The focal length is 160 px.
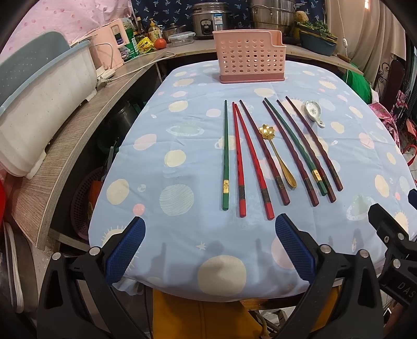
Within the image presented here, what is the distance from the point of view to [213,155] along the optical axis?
0.239 m

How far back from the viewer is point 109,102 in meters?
0.294

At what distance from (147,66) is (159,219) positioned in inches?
19.39

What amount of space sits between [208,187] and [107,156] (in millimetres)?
486

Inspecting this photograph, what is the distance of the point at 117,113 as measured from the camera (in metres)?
0.504

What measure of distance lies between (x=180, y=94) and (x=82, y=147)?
0.265 meters

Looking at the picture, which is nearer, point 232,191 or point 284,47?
point 232,191

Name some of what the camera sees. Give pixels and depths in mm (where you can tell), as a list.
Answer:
- white ceramic spoon (313, 112): 269 mm
- pink perforated utensil holder (249, 55): 316 mm
- tomato (160, 43): 690 mm
- gold flower spoon (279, 156): 222 mm
- blue tablecloth (182, 146): 260 mm
- wooden counter (65, 146)

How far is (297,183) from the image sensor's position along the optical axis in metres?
0.191

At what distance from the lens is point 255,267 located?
0.142m

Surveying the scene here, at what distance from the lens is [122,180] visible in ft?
0.774

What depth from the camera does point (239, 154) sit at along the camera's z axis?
23.0 cm

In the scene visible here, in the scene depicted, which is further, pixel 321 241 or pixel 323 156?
pixel 323 156

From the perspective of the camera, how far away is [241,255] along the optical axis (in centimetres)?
15.3

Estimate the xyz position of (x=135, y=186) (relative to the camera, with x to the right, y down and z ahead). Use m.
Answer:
(-0.111, 0.027, 0.224)

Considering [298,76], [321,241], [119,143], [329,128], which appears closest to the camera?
[321,241]

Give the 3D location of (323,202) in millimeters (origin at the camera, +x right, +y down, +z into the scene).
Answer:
(149, 44, 167)

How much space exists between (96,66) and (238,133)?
0.677 meters
